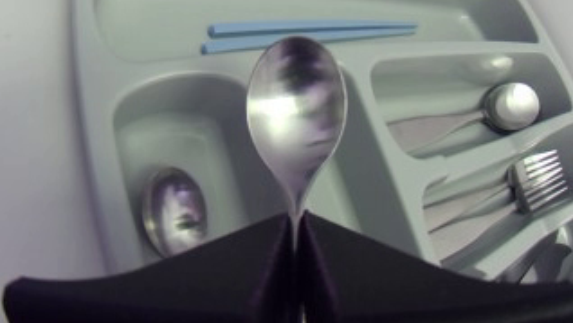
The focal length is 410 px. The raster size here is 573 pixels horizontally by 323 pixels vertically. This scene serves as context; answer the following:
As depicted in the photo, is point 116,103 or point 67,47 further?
point 67,47

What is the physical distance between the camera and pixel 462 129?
279mm

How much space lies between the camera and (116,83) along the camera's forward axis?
14.5cm

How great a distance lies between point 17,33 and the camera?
163 millimetres

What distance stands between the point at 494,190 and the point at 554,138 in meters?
0.08

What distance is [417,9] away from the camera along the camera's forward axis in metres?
0.31

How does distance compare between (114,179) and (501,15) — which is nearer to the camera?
(114,179)

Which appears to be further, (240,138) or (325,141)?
(240,138)

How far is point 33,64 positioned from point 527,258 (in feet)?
1.09

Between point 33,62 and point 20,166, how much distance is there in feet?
0.17

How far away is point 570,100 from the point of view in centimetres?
28.2

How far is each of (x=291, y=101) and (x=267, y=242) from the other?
0.04 m

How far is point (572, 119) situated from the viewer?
0.27 meters

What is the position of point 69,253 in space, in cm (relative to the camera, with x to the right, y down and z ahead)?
(-8.7, 3.9, 14.7)

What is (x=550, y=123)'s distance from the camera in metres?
0.26

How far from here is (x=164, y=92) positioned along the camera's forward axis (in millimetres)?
160

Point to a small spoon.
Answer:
(175,208)

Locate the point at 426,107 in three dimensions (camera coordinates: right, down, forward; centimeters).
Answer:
(9.6, -3.6, 26.8)
